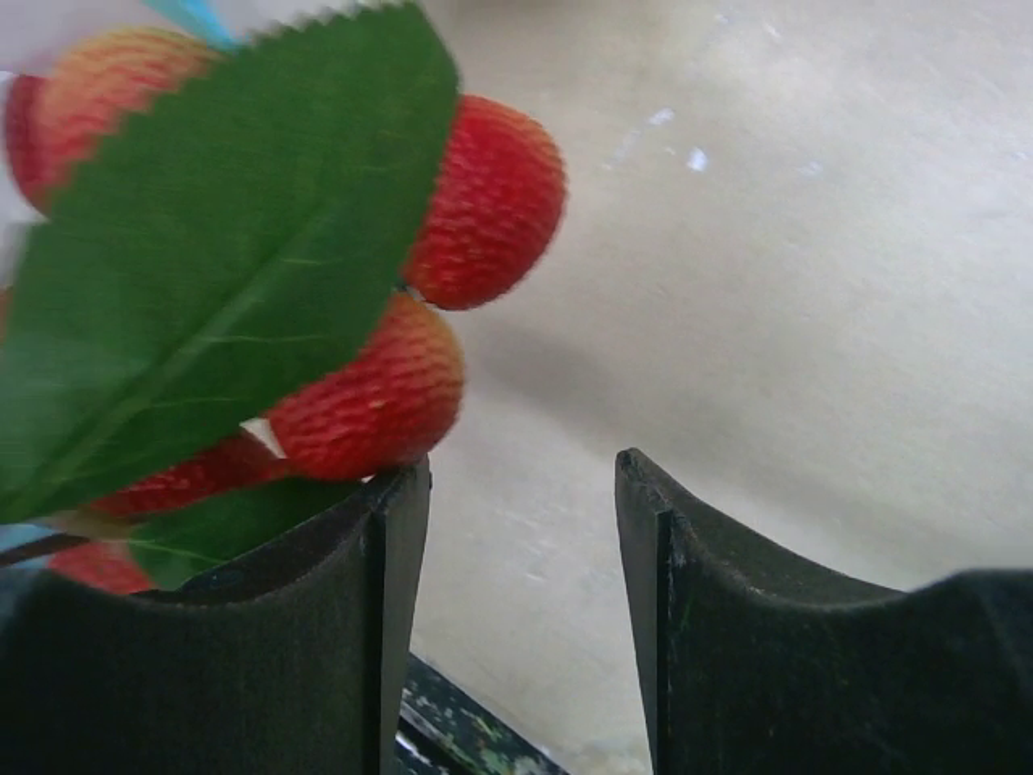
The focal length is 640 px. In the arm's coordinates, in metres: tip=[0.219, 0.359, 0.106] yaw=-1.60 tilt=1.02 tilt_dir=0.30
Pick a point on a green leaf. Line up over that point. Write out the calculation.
Green leaf: pixel (213, 267)
Going straight down, the gripper lands at: (645, 449)
Offset right in the picture: about -0.001 m
Offset up in the picture: about 0.029 m
Picture right, in the arm's axes = (cos(yaw), sin(yaw)) = (cos(-1.60), sin(-1.60)) = (-0.029, -1.000)
Picture up, in the arm's axes = (-sin(yaw), cos(yaw)) = (1.000, -0.029)
Move = offset right * picture right + offset up * picture up = -0.001 * (-0.029, -1.000) + 0.029 * (1.000, -0.029) = (0.029, 0.000) m
Target = tip + move = (0.219, 0.359) + (0.029, 0.000) = (0.248, 0.359) m
Length of the move = sqrt(0.029^2 + 0.000^2) = 0.029 m
Lined up before the move (within 0.02 m)? 0.029 >= 0.02, so no
